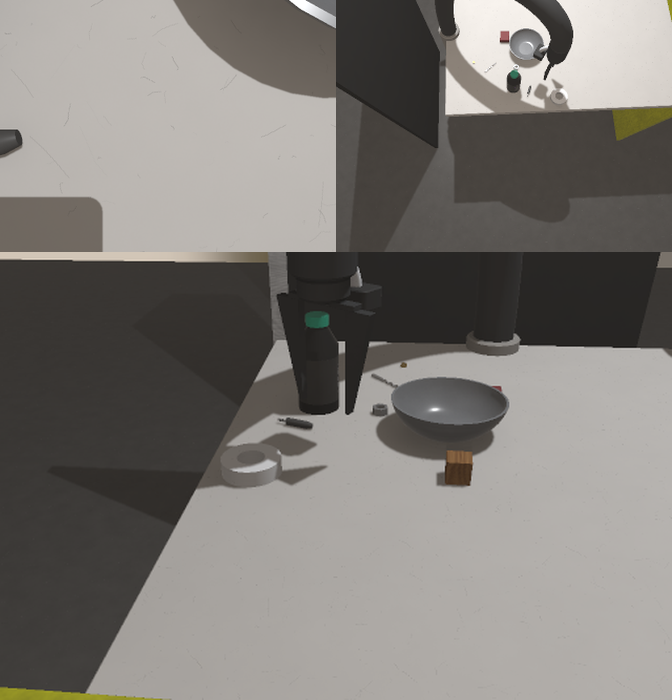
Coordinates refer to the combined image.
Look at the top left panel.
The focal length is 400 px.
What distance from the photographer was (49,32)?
163 mm

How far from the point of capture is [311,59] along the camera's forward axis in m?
0.16

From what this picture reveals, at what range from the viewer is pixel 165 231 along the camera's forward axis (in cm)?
16.6

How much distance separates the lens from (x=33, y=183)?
16.5cm

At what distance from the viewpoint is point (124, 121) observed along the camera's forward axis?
0.16 metres

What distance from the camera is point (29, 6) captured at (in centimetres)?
16.2

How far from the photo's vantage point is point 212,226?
0.17 metres

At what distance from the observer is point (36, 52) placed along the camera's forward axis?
0.534ft

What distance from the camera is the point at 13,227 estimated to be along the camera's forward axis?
0.544 feet
